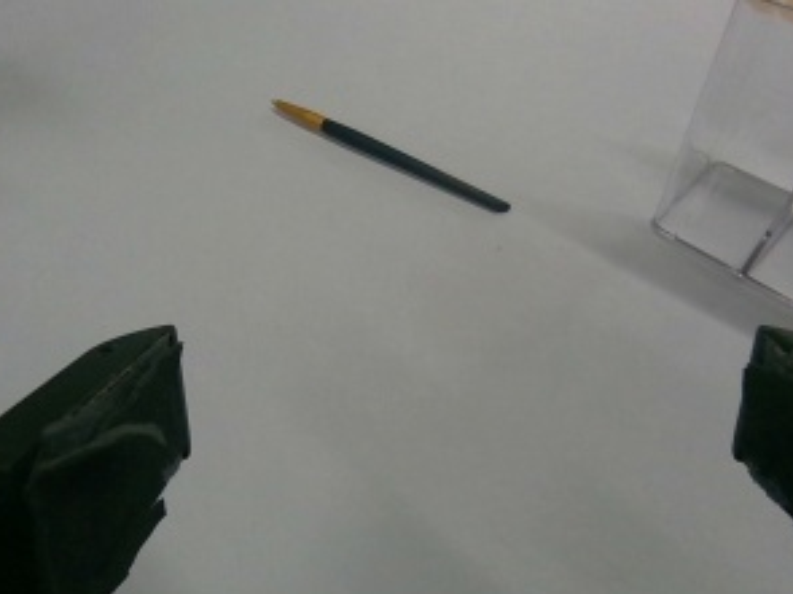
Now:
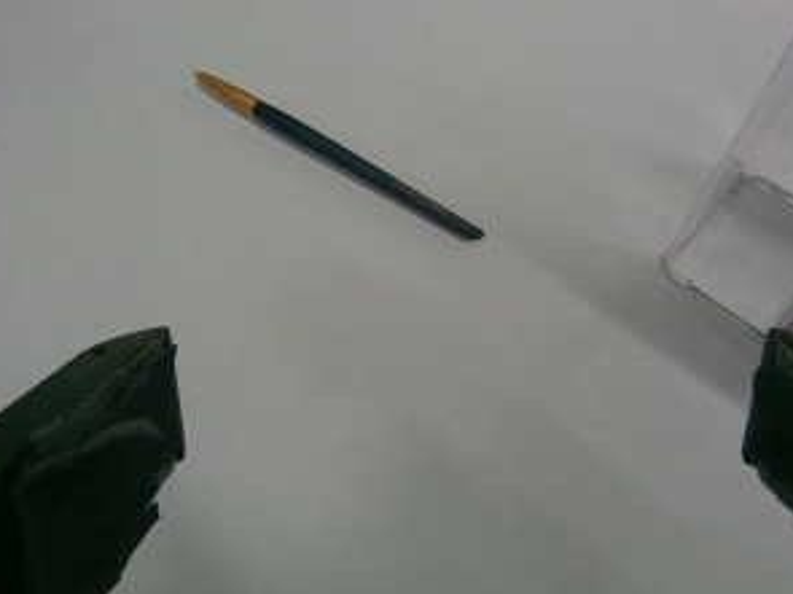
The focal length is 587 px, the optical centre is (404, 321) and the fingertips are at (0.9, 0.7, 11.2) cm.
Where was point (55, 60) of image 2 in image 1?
[156, 95]
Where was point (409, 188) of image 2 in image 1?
[449, 176]
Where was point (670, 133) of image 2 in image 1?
[651, 135]
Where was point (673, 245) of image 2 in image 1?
[659, 211]
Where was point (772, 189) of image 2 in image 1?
[735, 171]
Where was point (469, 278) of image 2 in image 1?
[498, 241]
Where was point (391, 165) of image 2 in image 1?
[435, 161]
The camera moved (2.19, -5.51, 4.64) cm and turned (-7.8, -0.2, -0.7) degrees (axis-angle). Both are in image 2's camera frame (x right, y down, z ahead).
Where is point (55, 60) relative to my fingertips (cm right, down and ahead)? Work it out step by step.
Match in image 1: (156, 95)
Lens distortion: small
Without the rotation = (156, 95) rotated by (7.8, 0.2, 0.7) degrees = (146, -5)
Parallax in x = 146 - 55 = 91 px
Pixels from centre = 146 - 404 = -258 px
Depth = (focal length · move right - pixels from centre · move ahead) / parallax = (587 · 2.19 - (-258) · 4.64) / 91 = (1285.53 - (-1197.12)) / 91 = 2482.65 / 91 = 27.3 cm
Right of the camera ≈ -16.4 cm
Down from the camera ≈ -12.4 cm
From the fingertips = (right, down, depth) - fingertips = (-16.4, -12.4, 27.3) - (0.9, 0.7, 11.2) = (-17.3, -13.1, 16.1) cm
Is that point where the fingertips would close? no
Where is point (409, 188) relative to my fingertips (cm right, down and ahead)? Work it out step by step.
Match in image 1: (449, 176)
Lens distortion: small
Without the rotation = (449, 176) rotated by (7.8, 0.2, 0.7) degrees = (455, 88)
Parallax in y = 88 - 188 = -100 px
Pixels from centre = 88 - 321 = -233 px
Depth = (focal length · move down - pixels from centre · move ahead) / parallax = (587 · (-5.51) - (-233) · 4.64) / (-100) = (-3234.37 - (-1081.12)) / (-100) = -2153.25 / (-100) = 21.5 cm
Right of the camera = (x - centre x) · depth / focal length = (409 - 404) · 21.5 / 587 = 0.2 cm
Down from the camera = (y - centre y) · depth / focal length = (188 - 321) · 21.5 / 587 = -4.9 cm
From the fingertips = (right, down, depth) - fingertips = (0.2, -4.9, 21.5) - (0.9, 0.7, 11.2) = (-0.7, -5.6, 10.3) cm
Is that point where the fingertips would close? no
